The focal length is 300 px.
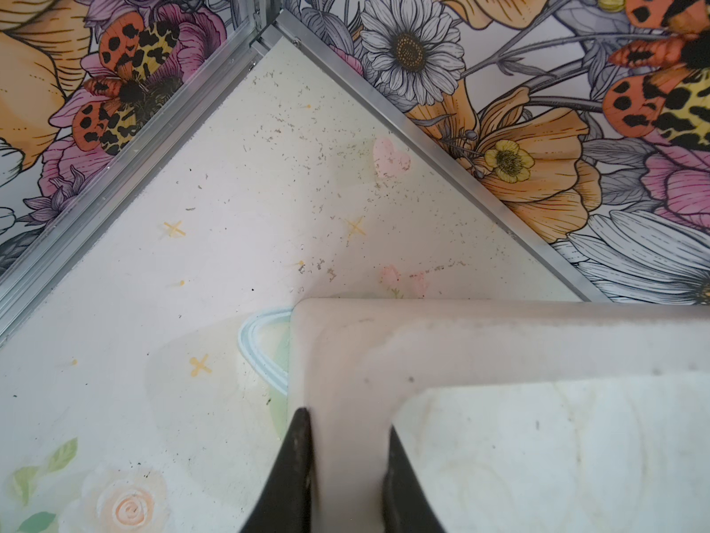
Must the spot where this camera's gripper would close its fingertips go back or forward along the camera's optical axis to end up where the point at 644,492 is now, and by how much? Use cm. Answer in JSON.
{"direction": "forward", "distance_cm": 4.4}

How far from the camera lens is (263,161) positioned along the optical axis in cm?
33.4

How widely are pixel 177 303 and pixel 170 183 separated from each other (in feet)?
0.40

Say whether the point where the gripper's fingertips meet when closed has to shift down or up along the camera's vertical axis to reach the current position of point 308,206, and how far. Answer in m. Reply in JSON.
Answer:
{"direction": "up", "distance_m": 0.112}

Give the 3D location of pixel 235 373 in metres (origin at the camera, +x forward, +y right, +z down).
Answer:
(0.304, -0.122, 0.101)

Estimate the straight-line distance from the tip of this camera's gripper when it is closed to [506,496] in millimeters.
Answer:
88

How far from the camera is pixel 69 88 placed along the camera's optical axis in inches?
9.38

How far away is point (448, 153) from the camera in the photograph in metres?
0.39

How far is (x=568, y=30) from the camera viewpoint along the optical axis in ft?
0.75

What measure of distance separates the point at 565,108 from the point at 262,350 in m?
0.36

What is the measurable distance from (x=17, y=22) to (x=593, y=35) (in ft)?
1.31

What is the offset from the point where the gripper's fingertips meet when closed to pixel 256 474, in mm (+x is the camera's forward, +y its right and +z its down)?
(204, -96, 146)

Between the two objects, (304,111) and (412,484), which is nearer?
(412,484)

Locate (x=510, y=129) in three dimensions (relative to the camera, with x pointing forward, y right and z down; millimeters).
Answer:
(319, 165, -136)

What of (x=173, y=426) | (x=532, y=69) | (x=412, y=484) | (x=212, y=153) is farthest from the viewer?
(x=212, y=153)

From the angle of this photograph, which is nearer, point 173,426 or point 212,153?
point 173,426

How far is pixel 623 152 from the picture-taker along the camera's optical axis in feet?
0.89

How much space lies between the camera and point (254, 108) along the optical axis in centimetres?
34.1

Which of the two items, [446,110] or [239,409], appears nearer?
[239,409]

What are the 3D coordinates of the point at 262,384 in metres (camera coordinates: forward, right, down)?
(0.308, -0.096, 0.113)

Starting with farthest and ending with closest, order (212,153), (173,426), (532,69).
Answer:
1. (212,153)
2. (173,426)
3. (532,69)

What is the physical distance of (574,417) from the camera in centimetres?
13.2

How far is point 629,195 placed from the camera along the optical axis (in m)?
0.30

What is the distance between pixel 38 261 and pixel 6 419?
136mm

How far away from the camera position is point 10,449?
10.40 inches

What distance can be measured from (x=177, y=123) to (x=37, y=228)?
165 mm

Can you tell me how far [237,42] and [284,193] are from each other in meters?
0.18
